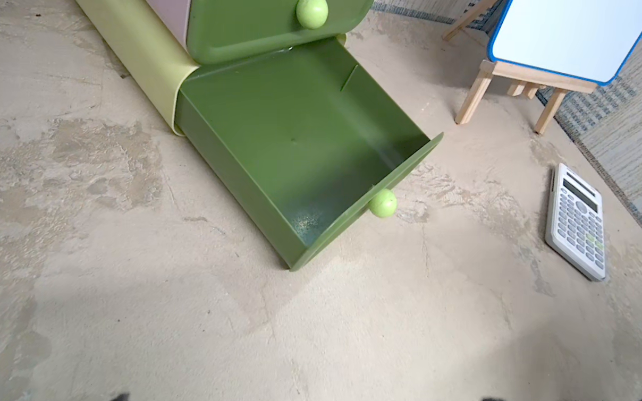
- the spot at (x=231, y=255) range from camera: 26.4cm
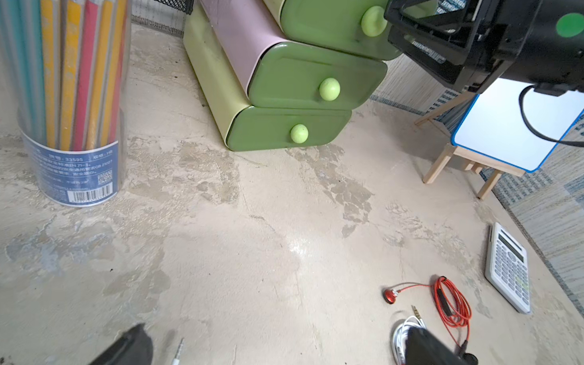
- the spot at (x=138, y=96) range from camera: 32.6cm
